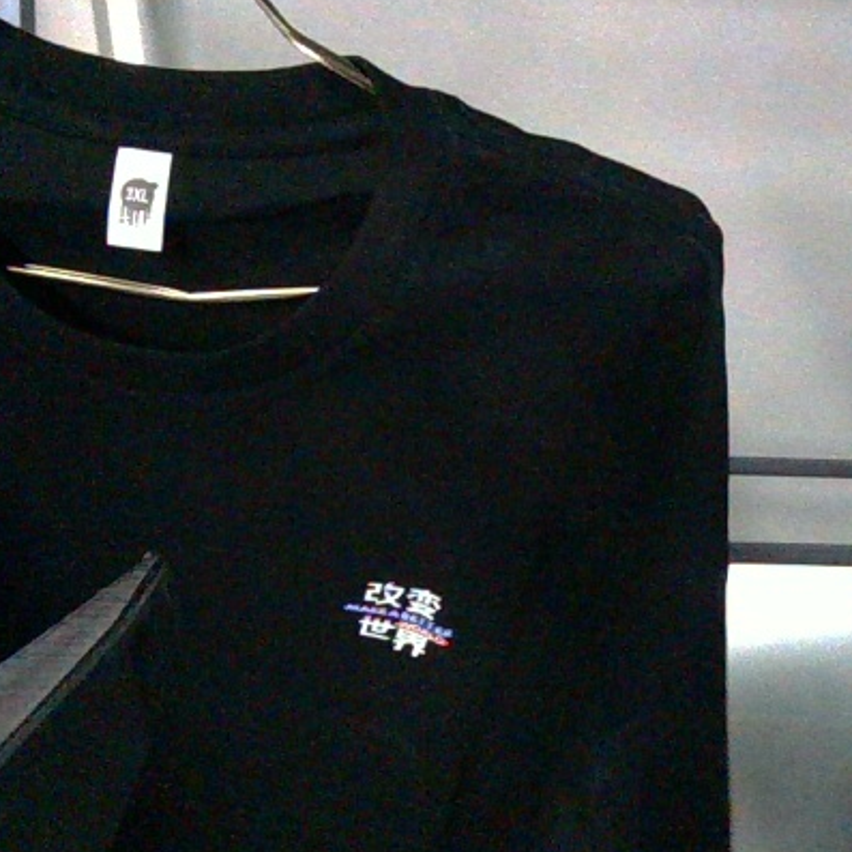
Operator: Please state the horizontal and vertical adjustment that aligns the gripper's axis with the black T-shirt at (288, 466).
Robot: 6.0 cm to the left, then 8.8 cm down.
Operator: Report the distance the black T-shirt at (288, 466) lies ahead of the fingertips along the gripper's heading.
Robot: Approximately 16.8 cm.
